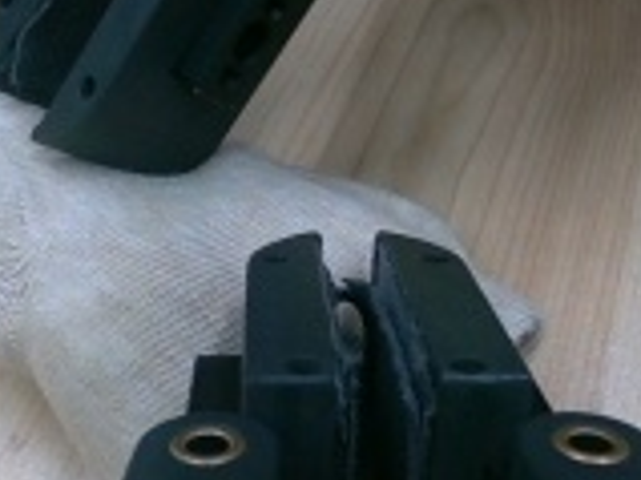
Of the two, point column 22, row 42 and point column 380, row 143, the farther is point column 380, row 143.
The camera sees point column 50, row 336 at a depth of 9.9cm.
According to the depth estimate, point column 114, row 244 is 10.3cm from the camera.
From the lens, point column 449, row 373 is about 7.4cm away.
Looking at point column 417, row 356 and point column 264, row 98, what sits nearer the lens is point column 417, row 356.
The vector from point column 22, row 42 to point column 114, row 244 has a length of 3.1cm.
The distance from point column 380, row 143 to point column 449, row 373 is 8.9cm.
